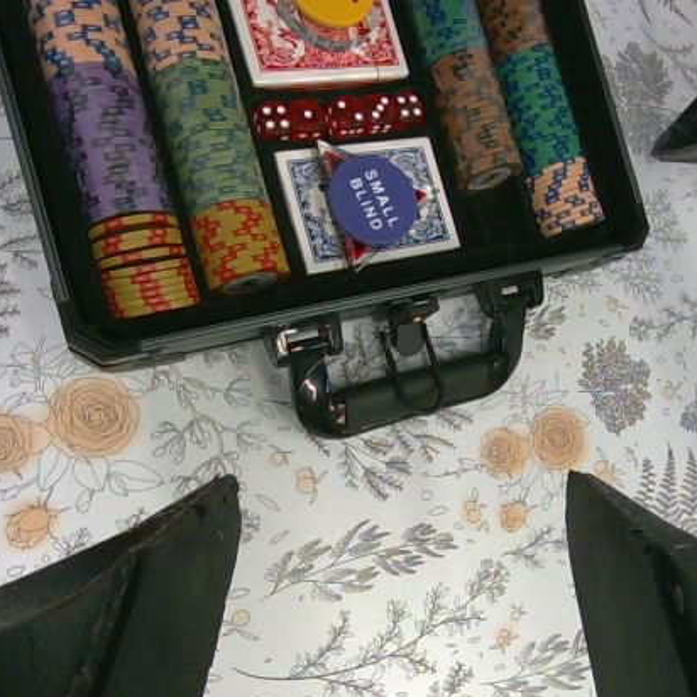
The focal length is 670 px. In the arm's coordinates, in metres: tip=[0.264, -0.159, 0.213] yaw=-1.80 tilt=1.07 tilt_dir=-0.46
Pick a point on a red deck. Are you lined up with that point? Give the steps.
Red deck: pixel (315, 51)
Spot straight below the gripper: (250, 505)
Offset right in the image ≈ 0.019 m
Offset up in the image ≈ 0.236 m
Image right, in the arm's axes = (cos(yaw), sin(yaw)) = (cos(-1.80), sin(-1.80)) = (-0.227, -0.974)
Image up, in the arm's axes = (-sin(yaw), cos(yaw)) = (0.974, -0.227)
Move = offset right × image right + offset up × image up = 0.019 × (-0.227, -0.974) + 0.236 × (0.974, -0.227) = (0.226, -0.072) m
Target = tip + move = (0.264, -0.159) + (0.226, -0.072) = (0.490, -0.231) m
Distance to move = √(0.226² + (-0.072)²) = 0.237 m
Lined up (within 0.02 m)? 0.237 ≥ 0.02, so no
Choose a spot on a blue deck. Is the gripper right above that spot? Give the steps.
Blue deck: pixel (301, 229)
Spot straight below the gripper: (250, 505)
Offset right in the image ≈ 0.015 m
Offset up in the image ≈ 0.137 m
Image right, in the arm's axes = (cos(yaw), sin(yaw)) = (cos(-1.80), sin(-1.80)) = (-0.227, -0.974)
Image up, in the arm's axes = (-sin(yaw), cos(yaw)) = (0.974, -0.227)
Move = offset right × image right + offset up × image up = 0.015 × (-0.227, -0.974) + 0.137 × (0.974, -0.227) = (0.130, -0.046) m
Target = tip + move = (0.264, -0.159) + (0.130, -0.046) = (0.394, -0.205) m
Distance to move = √(0.130² + (-0.046)²) = 0.138 m
Lined up (within 0.02 m)? 0.138 ≥ 0.02, so no
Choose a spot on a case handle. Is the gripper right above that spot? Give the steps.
Case handle: pixel (400, 364)
Spot straight below the gripper: (250, 505)
Offset right in the image ≈ 0.077 m
Offset up in the image ≈ 0.078 m
Image right, in the arm's axes = (cos(yaw), sin(yaw)) = (cos(-1.80), sin(-1.80)) = (-0.227, -0.974)
Image up, in the arm's axes = (-sin(yaw), cos(yaw)) = (0.974, -0.227)
Move = offset right × image right + offset up × image up = 0.077 × (-0.227, -0.974) + 0.078 × (0.974, -0.227) = (0.058, -0.093) m
Target = tip + move = (0.264, -0.159) + (0.058, -0.093) = (0.322, -0.252) m
Distance to move = √(0.058² + (-0.093)²) = 0.110 m
Lined up (within 0.02 m)? 0.110 ≥ 0.02, so no
